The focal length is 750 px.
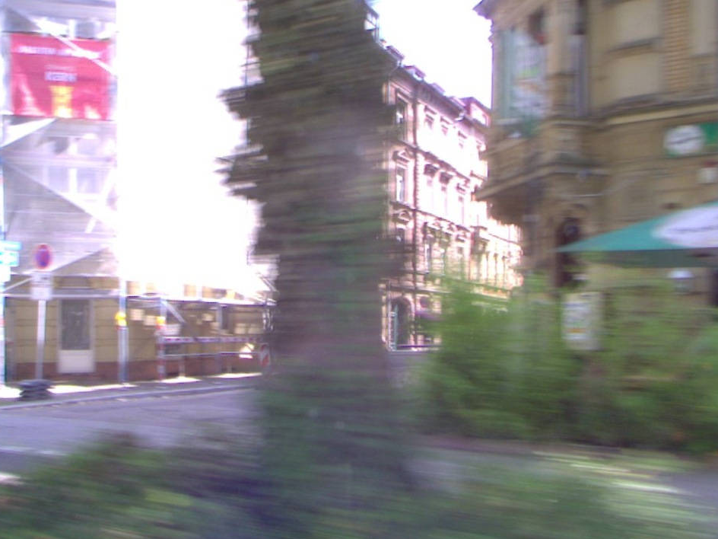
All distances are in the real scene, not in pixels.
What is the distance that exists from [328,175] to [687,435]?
653 centimetres

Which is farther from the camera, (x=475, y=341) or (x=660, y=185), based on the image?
(x=660, y=185)

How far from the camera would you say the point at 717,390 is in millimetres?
7703

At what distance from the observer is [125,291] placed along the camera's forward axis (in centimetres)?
2154

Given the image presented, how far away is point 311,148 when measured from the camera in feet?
10.4

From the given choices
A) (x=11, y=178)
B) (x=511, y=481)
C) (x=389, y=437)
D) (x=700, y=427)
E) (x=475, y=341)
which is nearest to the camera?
(x=389, y=437)

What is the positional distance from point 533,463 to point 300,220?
6.03m

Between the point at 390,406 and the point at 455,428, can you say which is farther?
the point at 455,428

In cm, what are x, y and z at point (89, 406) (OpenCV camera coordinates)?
(-596, 289, 1585)

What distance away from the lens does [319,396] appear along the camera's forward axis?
9.87ft

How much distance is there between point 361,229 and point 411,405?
2.41 ft

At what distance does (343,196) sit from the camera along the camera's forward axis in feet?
10.3

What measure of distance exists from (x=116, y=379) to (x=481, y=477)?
16.8 metres

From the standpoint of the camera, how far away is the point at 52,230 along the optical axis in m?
20.5

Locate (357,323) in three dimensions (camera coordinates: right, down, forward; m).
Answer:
(-0.01, 0.22, 3.06)

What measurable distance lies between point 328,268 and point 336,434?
653mm

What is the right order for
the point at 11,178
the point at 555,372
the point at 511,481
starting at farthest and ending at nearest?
the point at 11,178 > the point at 555,372 > the point at 511,481

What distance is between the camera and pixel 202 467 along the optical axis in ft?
26.0

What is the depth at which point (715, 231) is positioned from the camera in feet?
31.9

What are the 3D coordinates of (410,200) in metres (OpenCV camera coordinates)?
(0.23, -0.30, 3.49)

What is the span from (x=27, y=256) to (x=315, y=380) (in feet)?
59.6

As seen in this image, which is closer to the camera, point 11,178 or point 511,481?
point 511,481

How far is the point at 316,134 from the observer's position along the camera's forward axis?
320 centimetres
